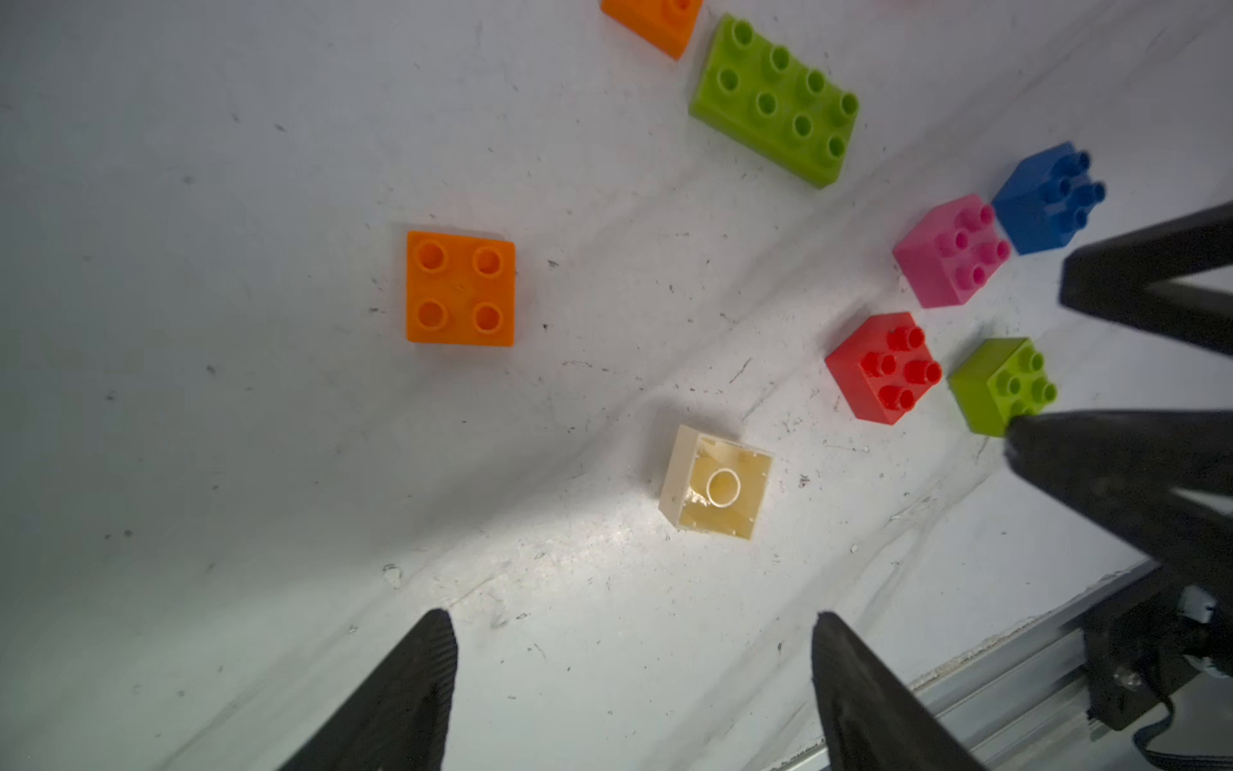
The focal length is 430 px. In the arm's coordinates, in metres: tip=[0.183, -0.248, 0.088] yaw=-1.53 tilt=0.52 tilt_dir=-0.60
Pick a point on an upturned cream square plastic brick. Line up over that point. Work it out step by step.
Upturned cream square plastic brick: at (717, 484)
Spot straight below the gripper: (577, 523)
Offset right in the image ≈ 0.044 m
Offset up in the image ≈ 0.016 m
Image right, in the arm's axes = (cos(yaw), sin(yaw)) = (cos(-1.53), sin(-1.53)) = (0.041, -0.999)
Image up, in the arm's axes = (-sin(yaw), cos(yaw)) = (0.999, 0.041)
Move = offset right × image right + offset up × image up = 0.044 × (0.041, -0.999) + 0.016 × (0.999, 0.041) = (0.018, -0.043) m
Target = tip + move = (0.183, -0.248) + (0.018, -0.043) = (0.201, -0.291) m
Distance to move = √(0.018² + (-0.043)²) = 0.047 m
Lined up already (within 0.02 m)? 0.047 ≥ 0.02, so no
